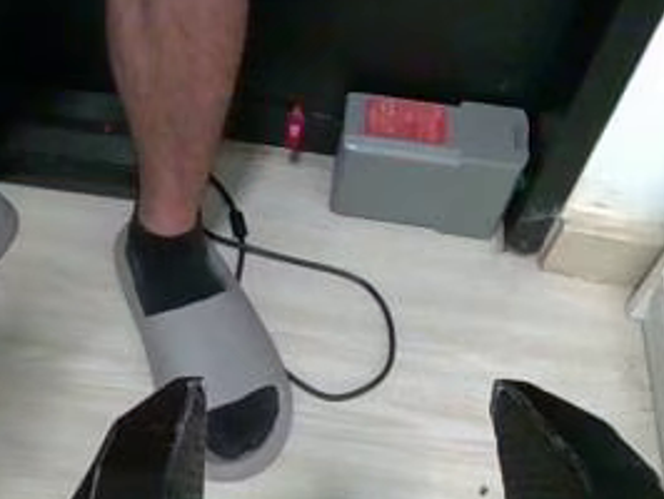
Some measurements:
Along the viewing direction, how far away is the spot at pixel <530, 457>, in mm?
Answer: 101 millimeters
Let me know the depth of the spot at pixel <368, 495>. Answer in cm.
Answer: 86.1 centimeters
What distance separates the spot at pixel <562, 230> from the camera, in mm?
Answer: 988 millimeters
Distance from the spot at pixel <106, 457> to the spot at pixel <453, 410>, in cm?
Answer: 85.5 centimeters
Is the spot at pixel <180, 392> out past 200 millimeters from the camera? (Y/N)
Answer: N
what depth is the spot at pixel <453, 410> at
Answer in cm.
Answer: 92.3 centimeters
